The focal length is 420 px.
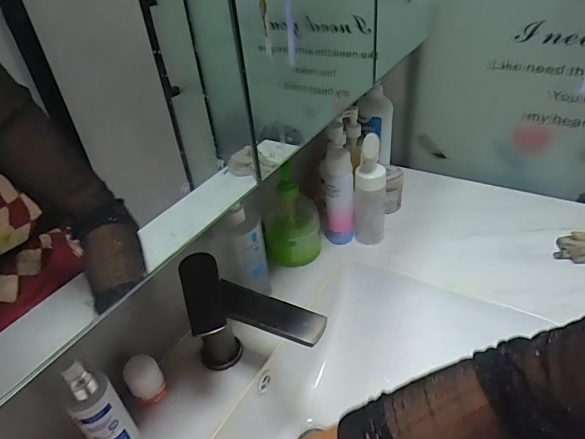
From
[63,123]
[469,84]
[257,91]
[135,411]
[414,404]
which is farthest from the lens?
[63,123]

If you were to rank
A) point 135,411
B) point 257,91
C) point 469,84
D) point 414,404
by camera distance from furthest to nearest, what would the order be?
point 257,91 → point 469,84 → point 135,411 → point 414,404

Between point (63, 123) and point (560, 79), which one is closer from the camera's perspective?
point (560, 79)

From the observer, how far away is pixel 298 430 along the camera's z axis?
59.4cm

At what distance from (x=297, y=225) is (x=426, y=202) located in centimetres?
27.7

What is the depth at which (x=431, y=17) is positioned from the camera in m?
0.634

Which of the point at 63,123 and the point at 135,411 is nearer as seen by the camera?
the point at 135,411

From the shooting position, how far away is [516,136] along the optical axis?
75.0 centimetres

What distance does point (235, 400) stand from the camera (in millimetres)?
507

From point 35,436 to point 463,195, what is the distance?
0.755 m

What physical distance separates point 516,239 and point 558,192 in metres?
0.151

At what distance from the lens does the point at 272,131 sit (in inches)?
41.12

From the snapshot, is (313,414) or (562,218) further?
(562,218)

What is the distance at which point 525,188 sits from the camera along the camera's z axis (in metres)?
0.787

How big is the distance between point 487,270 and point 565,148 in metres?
0.273

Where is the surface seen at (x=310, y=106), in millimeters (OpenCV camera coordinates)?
(41, -259, 967)

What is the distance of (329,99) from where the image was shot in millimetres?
924

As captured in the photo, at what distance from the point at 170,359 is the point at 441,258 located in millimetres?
427

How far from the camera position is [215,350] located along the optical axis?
0.541 m

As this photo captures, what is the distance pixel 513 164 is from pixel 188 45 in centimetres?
80.0

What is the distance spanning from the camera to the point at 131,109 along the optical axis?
4.460 ft

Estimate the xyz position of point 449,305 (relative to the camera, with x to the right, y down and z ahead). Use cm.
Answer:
(22.3, 12.3, 60.1)

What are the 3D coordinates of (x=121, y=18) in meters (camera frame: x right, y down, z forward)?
(-0.474, -0.558, 1.175)
